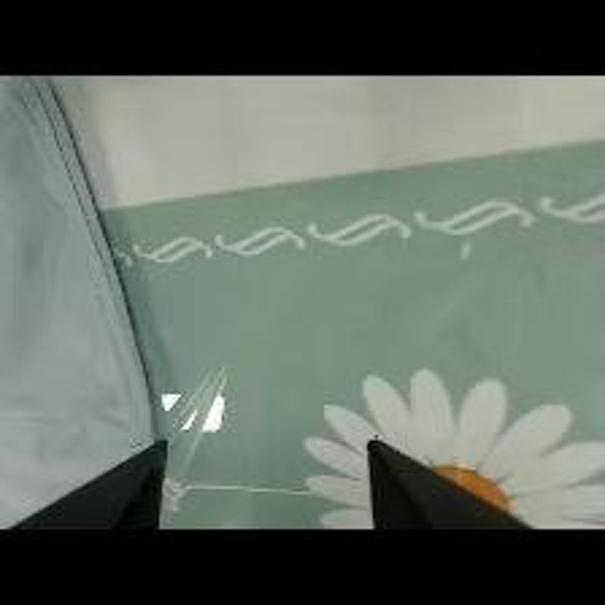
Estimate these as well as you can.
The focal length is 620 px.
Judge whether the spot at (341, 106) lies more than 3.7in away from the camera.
Yes
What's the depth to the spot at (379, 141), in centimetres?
19.5
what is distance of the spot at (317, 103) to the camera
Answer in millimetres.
196
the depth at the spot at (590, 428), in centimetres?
21.4
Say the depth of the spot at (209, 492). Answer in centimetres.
29.5
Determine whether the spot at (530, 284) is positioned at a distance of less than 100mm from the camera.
No
